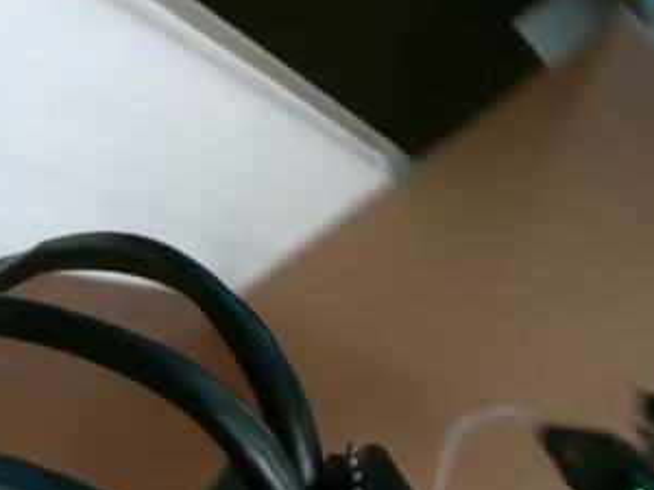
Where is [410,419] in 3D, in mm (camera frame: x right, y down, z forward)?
(123, 258, 1056)

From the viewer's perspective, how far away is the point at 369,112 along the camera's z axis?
3.485 feet

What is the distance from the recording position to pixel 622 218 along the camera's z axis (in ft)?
3.115

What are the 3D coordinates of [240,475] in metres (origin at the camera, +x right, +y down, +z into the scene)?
(-0.010, 0.026, 0.079)

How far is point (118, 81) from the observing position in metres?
0.653

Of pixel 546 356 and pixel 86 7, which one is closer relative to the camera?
pixel 86 7

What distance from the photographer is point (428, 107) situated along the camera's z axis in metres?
1.119

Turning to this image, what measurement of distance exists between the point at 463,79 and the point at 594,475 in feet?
2.125

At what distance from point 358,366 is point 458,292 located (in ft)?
0.641

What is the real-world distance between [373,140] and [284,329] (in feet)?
1.154

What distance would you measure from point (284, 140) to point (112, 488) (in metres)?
0.448

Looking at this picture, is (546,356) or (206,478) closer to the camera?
(206,478)

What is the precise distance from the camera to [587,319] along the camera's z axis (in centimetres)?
95.9

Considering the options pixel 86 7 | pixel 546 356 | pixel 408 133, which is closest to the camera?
pixel 86 7

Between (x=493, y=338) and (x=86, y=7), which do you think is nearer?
(x=86, y=7)

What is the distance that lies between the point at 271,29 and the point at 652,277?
57.9 cm

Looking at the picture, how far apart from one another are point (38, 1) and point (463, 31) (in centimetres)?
66.1

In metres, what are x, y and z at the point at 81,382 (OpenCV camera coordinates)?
(-0.284, 0.159, 0.814)

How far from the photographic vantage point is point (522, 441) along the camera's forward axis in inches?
38.48

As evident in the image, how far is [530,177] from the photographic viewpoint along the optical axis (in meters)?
1.014

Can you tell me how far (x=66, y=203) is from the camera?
2.544 ft

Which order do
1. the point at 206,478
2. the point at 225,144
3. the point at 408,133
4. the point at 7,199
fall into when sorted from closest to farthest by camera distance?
1. the point at 7,199
2. the point at 225,144
3. the point at 206,478
4. the point at 408,133

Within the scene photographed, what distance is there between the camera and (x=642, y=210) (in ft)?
3.078
